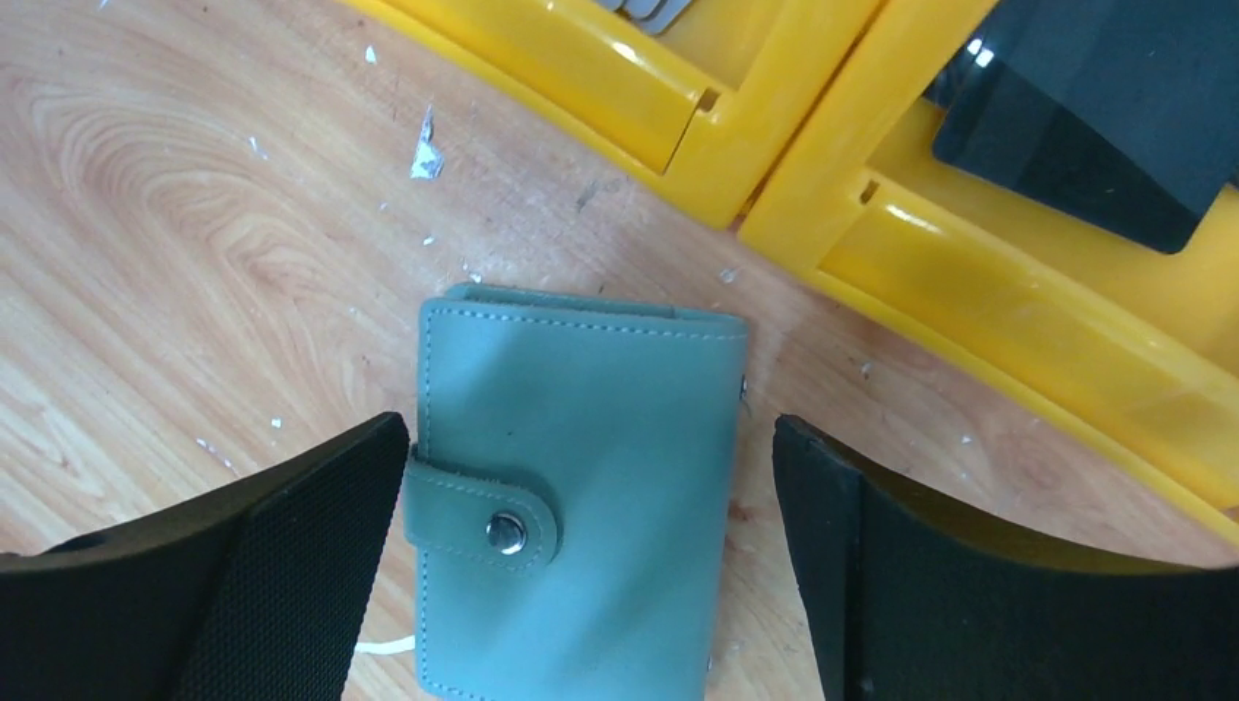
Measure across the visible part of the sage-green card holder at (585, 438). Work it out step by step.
Physical span ~ 7.4 cm
Opposite edges: (403, 482), (726, 525)
Span in the image = sqrt((726 - 403)**2 + (525 - 482)**2) = 326 px
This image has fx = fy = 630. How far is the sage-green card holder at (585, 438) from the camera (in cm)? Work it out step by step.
Depth = focal length * physical span / span in the image = 630 * 7.4 / 326 = 14.3 cm
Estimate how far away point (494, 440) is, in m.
0.141
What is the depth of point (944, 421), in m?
0.149
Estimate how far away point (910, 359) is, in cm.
14.8
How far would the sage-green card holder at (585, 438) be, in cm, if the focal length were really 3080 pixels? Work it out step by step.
Depth = focal length * physical span / span in the image = 3080 * 7.4 / 326 = 69.9 cm
